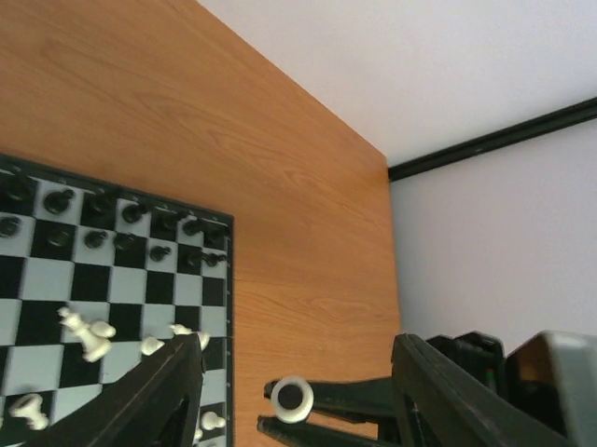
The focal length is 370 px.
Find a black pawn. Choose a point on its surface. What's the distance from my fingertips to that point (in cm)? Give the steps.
Where the fingertips would meet: at (297, 356), depth ~ 9.5 cm
Black pawn: at (57, 202), depth ~ 28.8 cm
Ahead = object depth - fingertip depth = 28.8 - 9.5 = 19.3 cm
Right of the fingertips ~ -19.0 cm
Down from the fingertips ~ -5.2 cm
Distance = sqrt(ahead**2 + right**2 + down**2) = sqrt(19.3**2 + (-19.0)**2 + (-5.2)**2) = 27.6 cm
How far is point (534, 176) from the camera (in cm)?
72.5
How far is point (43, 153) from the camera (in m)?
0.313
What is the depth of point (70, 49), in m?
0.352
